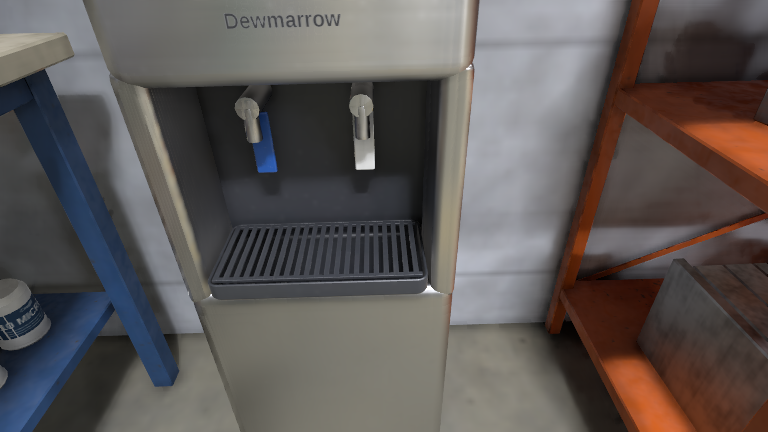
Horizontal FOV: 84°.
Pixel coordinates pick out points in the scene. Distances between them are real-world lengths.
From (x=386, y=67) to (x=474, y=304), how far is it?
1.002m

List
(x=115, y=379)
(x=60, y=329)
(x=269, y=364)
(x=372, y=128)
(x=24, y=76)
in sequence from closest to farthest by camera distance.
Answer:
(x=372, y=128), (x=269, y=364), (x=24, y=76), (x=60, y=329), (x=115, y=379)

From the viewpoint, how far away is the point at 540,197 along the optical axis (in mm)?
1047

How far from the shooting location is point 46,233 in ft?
3.517

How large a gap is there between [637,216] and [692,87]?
0.347 metres

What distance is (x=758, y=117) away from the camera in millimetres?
694

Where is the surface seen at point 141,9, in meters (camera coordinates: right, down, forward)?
(-0.183, -0.156, 0.323)

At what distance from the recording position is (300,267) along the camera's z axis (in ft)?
1.582

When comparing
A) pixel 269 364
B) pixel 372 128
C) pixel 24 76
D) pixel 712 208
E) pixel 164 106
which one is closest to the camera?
pixel 164 106

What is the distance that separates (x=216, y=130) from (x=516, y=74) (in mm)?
637

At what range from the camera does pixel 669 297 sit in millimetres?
880

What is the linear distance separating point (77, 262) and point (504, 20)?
1187 mm

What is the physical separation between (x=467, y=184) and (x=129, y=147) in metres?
0.770

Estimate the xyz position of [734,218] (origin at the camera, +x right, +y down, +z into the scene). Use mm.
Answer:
(894, 6, 1095)

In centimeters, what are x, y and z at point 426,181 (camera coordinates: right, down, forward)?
(4.9, -4.0, 49.8)

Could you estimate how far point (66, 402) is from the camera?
1101 mm

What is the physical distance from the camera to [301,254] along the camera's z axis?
0.501 metres

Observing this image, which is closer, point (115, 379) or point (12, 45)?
point (12, 45)

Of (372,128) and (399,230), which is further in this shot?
(399,230)

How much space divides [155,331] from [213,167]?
73.8 centimetres

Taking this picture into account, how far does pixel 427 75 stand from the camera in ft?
1.176

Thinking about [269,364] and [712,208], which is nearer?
[269,364]

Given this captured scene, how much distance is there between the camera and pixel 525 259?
45.43 inches
